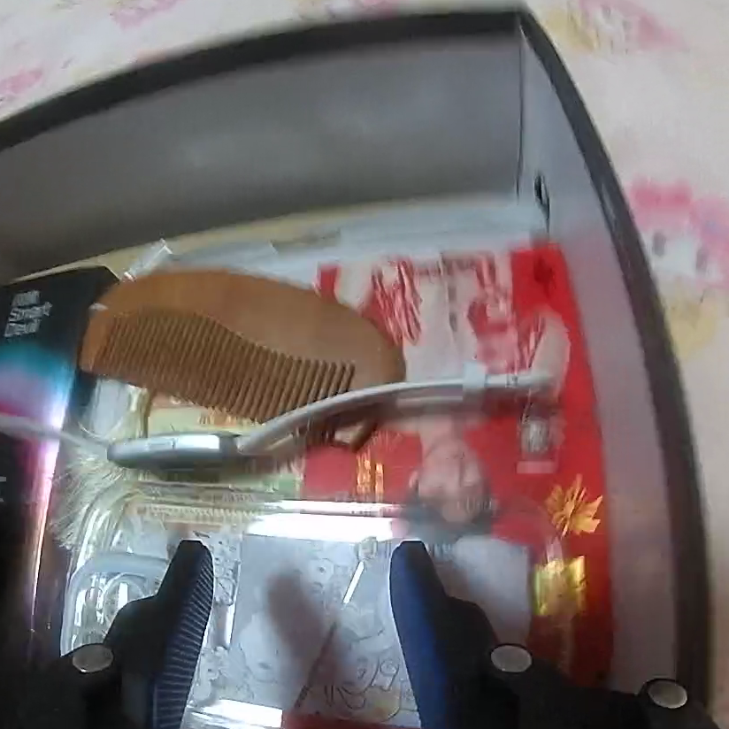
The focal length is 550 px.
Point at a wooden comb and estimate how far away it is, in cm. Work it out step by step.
Pixel: (255, 349)
Edges: (227, 412), (265, 279)
Span in pixels = √((265 - 227)² + (412 - 279)²) = 138 px
Actual span ≈ 4.9 cm
Distance = focal length × actual span / span in pixels = 550 × 4.9 / 138 = 19.5 cm
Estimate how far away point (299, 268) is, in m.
0.200
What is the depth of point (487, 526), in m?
0.141
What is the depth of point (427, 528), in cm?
14.5
